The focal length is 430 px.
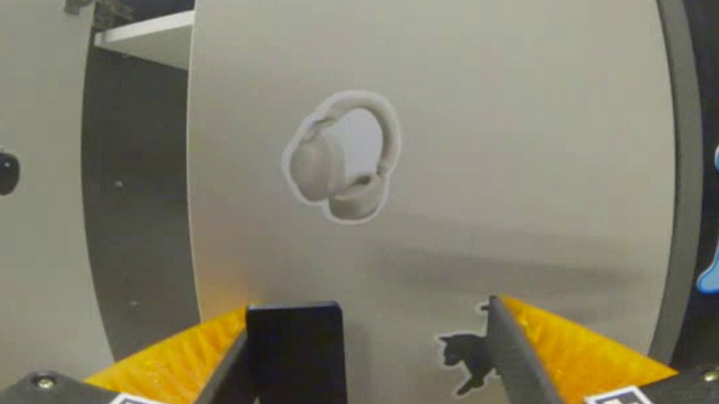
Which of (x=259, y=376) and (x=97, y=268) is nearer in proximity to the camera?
(x=259, y=376)

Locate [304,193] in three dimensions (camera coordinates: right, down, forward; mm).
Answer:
(-21, -3, 159)

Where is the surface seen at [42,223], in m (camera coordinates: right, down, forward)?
(-0.285, 0.037, 0.309)

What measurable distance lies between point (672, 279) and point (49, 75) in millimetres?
511

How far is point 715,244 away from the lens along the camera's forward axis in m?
0.530

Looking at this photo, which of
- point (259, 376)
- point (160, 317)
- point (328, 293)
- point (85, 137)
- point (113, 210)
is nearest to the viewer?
point (259, 376)

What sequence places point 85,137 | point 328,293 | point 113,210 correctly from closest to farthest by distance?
point 328,293
point 85,137
point 113,210

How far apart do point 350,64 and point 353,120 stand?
0.084 feet

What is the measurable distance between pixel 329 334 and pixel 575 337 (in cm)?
8.3

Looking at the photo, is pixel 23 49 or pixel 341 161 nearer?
pixel 341 161

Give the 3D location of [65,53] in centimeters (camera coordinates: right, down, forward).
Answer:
(-28.2, -14.3, 30.8)

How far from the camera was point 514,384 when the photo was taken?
4.62 inches

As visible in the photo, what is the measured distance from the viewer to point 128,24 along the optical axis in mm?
381

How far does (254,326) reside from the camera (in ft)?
0.460

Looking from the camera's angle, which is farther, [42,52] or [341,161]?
[42,52]

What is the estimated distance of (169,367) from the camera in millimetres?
108

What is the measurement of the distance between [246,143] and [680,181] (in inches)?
9.15

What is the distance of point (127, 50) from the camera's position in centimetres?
38.9

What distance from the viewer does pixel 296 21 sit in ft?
0.497

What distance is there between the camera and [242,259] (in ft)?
0.516

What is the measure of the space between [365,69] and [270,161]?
5.5 cm

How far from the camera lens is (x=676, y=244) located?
202mm

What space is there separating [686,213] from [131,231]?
513mm
